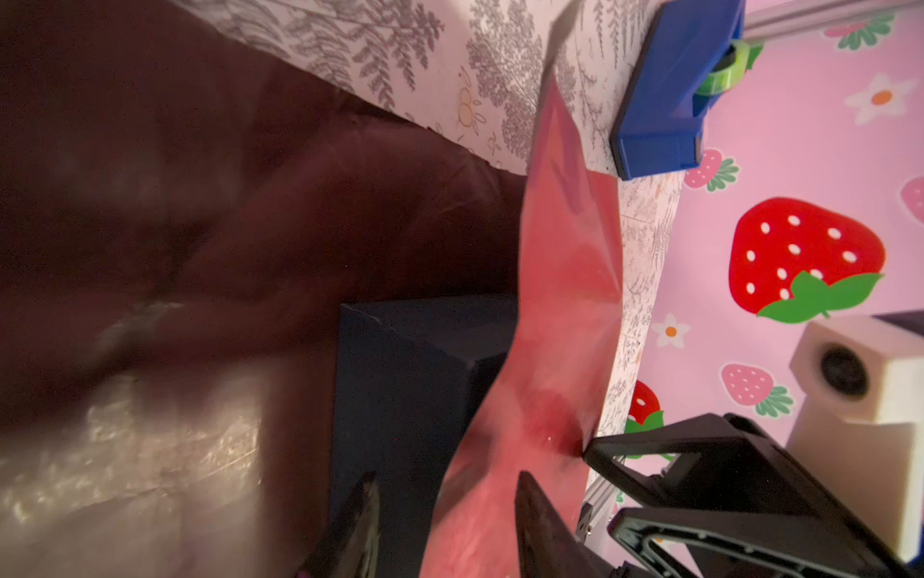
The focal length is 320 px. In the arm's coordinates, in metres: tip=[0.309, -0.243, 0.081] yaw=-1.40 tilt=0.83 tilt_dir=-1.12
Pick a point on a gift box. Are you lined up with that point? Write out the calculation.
Gift box: pixel (414, 381)
Spot straight below the gripper: (445, 490)
Gap right in the picture ≈ 0.008 m (measured in the arm's xy plane; from this camera angle, the point appears left of the landing spot)
Gap up in the picture ≈ 0.022 m
Picture right, in the arm's axes = (cos(yaw), sin(yaw)) = (cos(-1.40), sin(-1.40)) = (0.170, -0.985)
Picture up, in the arm's axes = (-sin(yaw), cos(yaw)) = (0.985, 0.170)
Move = gap right × picture right + gap up × picture up = 0.008 × (0.170, -0.985) + 0.022 × (0.985, 0.170) = (0.023, -0.004) m
New position = tip + move = (0.309, -0.243) + (0.023, -0.004) = (0.332, -0.247) m
Distance to move = √(0.023² + (-0.004)²) = 0.023 m
Lined up (within 0.02 m)? 0.023 ≥ 0.02, so no
